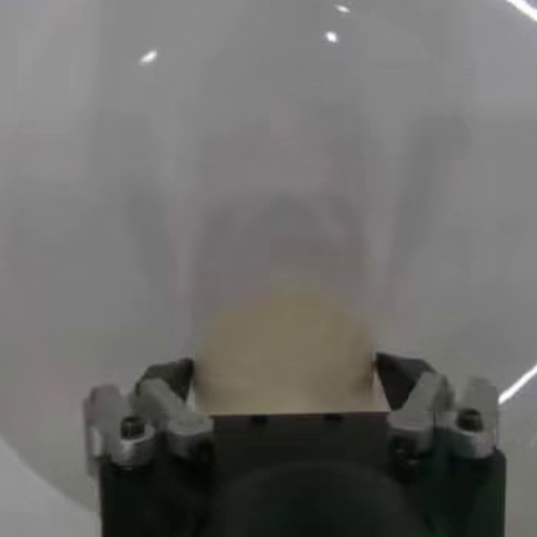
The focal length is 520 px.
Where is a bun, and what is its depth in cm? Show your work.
Pixel: (284, 350)
Edge pixels: (197, 353), (371, 347)
Apparent span = sqrt((371 - 197)**2 + (353 - 347)**2) = 174 px
Real span ~ 8.0 cm
Distance from the camera = focal length * real span / apparent span = 520 * 8.0 / 174 = 23.9 cm
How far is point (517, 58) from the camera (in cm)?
24.6
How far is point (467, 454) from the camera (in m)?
0.146
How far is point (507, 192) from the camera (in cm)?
25.1
